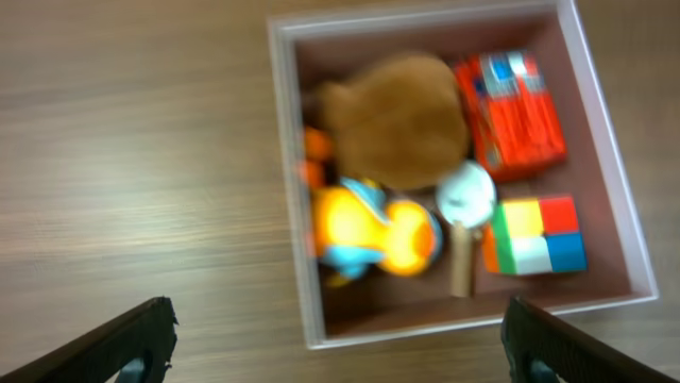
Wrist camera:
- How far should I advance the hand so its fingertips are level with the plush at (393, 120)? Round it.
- Roughly 14 cm ahead of the tips.
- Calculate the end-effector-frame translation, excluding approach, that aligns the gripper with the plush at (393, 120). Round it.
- Approximately 3 cm right and 2 cm up.
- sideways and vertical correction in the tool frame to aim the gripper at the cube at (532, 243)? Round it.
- Move the gripper 13 cm right and 6 cm down.
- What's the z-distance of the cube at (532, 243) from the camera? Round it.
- About 23 cm from the camera.
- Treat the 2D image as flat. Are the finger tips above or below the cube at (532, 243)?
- In the 2D image, the finger tips are below the cube at (532, 243).
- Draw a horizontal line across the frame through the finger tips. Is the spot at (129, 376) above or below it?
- In the frame, the spot at (129, 376) is below the finger tips.
